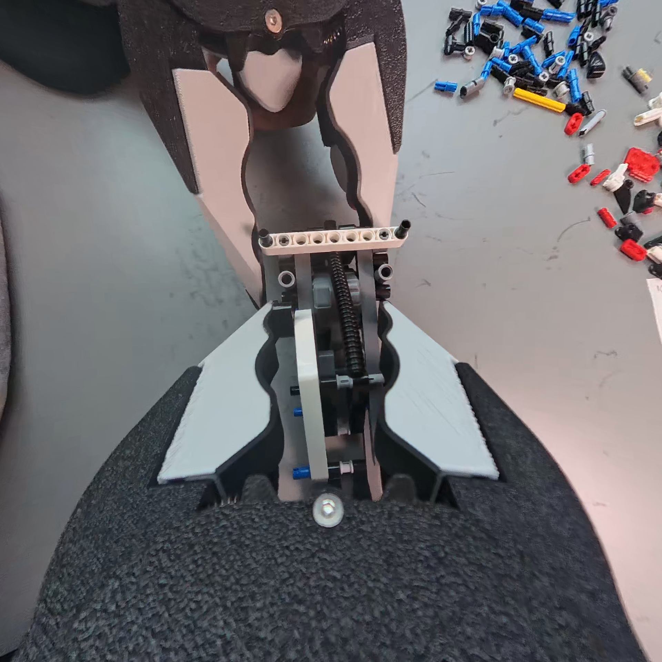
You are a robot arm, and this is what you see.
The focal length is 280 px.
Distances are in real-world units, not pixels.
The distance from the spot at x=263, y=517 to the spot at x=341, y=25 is 16.5 cm.
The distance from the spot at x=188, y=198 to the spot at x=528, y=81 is 26.6 cm.
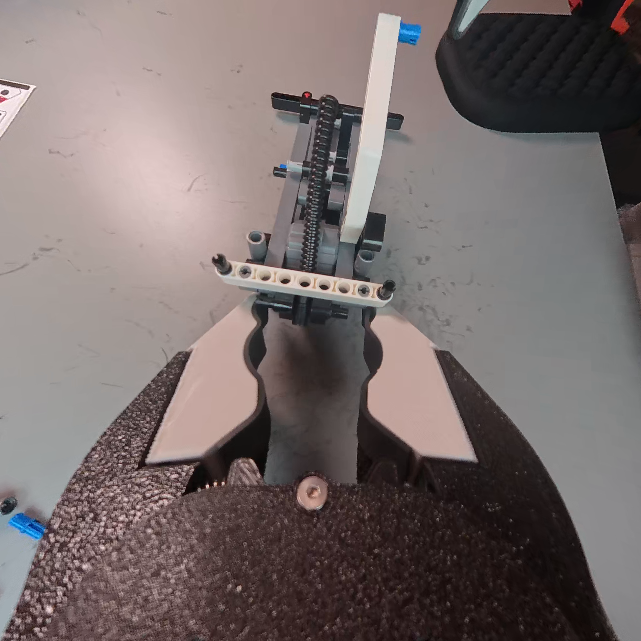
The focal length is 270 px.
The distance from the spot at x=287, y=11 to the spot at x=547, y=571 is 40.2 cm.
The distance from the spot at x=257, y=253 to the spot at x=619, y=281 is 25.2 cm.
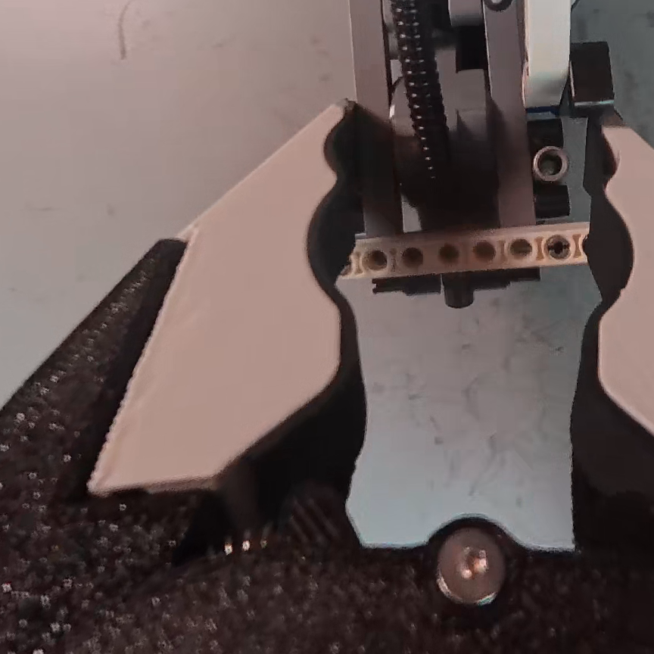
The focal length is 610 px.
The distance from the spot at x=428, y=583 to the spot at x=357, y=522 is 17.5 cm.
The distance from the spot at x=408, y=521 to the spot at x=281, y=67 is 15.4 cm.
